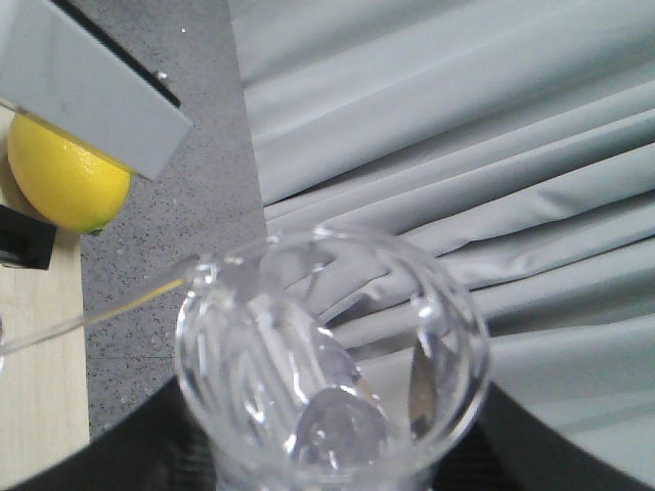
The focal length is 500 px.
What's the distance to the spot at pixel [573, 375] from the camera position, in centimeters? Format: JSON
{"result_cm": 52.2}

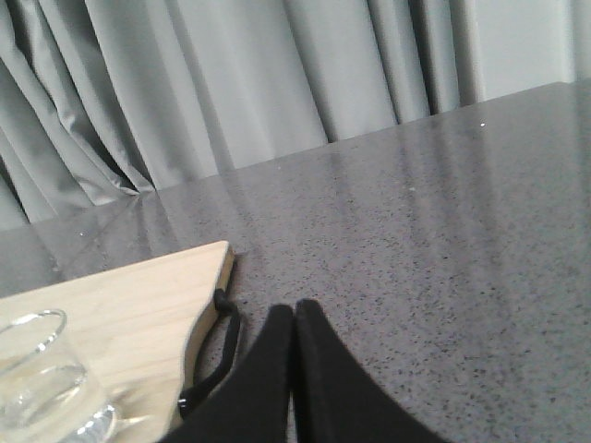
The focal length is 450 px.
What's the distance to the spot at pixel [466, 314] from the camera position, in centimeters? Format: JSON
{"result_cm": 25.4}

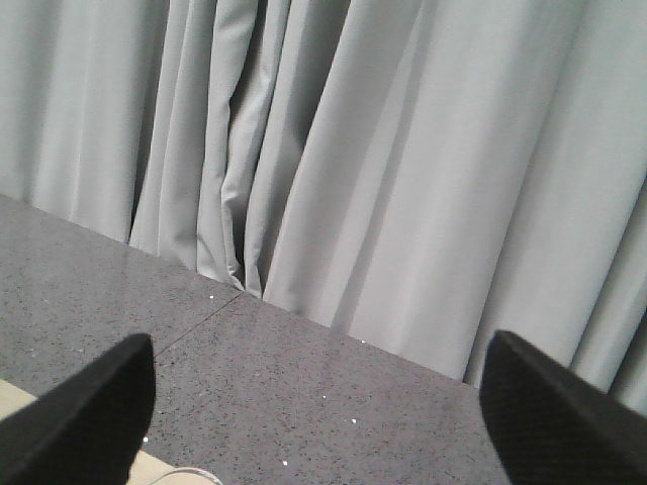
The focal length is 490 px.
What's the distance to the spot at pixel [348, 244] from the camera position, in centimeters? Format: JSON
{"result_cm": 67.3}

